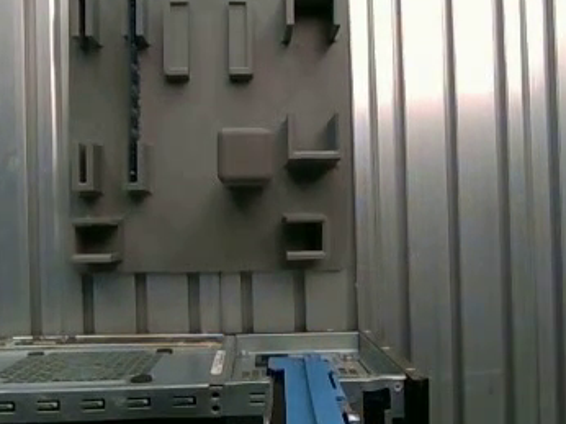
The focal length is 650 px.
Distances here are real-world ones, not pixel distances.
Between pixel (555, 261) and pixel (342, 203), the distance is 6.7 in.
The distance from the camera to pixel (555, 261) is 19.5 in.
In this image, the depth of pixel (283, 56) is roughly 19.0 in.
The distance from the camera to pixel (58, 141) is 19.0 in.
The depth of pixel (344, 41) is 19.3 in.
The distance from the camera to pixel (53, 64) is 19.1 in.
